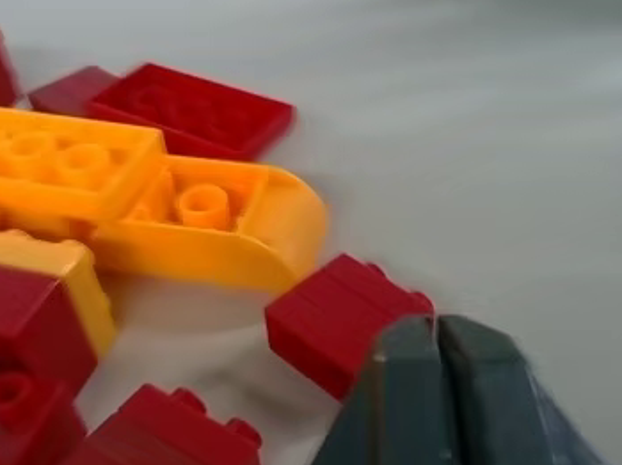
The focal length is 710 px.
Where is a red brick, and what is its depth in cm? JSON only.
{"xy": [331, 325], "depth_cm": 16.3}
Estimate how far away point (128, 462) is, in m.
0.136
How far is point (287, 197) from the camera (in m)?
0.186
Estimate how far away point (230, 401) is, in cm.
16.1
